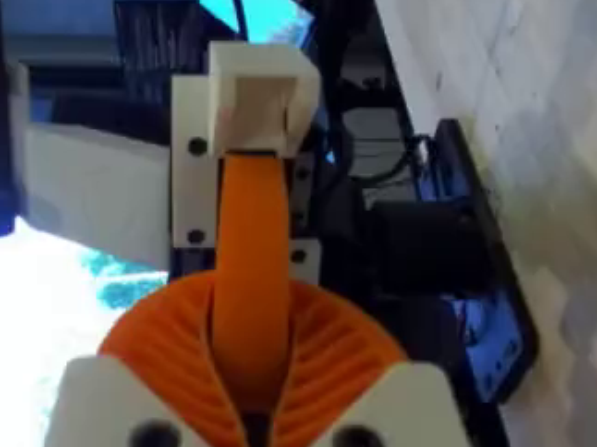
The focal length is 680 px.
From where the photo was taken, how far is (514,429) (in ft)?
1.316

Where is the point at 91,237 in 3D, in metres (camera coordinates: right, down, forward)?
(-0.107, 0.007, 0.340)

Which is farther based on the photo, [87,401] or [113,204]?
[113,204]

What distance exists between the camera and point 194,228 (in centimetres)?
28.9

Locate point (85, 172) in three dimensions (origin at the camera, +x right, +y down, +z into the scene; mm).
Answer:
(-107, -26, 332)

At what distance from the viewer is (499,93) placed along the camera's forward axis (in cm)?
43.3

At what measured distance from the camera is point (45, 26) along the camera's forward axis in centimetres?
319.1

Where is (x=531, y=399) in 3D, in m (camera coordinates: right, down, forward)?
(0.127, 0.098, 0.382)

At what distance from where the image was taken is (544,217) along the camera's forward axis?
374mm

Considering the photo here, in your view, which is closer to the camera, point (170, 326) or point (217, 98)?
point (170, 326)

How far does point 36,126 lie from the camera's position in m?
0.334

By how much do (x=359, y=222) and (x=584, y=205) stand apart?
5.24 inches

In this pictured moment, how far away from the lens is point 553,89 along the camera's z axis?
0.369m

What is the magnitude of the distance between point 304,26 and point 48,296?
1802 mm

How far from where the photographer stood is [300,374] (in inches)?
5.21

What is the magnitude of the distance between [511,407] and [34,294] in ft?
7.747

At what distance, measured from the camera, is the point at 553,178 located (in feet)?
1.201

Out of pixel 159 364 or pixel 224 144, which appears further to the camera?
pixel 224 144

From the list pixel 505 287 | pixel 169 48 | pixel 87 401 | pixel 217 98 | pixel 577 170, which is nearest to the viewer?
pixel 87 401

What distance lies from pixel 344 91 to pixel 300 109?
2.952 ft

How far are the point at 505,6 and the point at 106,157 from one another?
0.261 m

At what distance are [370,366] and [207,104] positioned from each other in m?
0.161

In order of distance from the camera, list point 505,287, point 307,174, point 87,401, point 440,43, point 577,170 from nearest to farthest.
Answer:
point 87,401 → point 307,174 → point 577,170 → point 505,287 → point 440,43
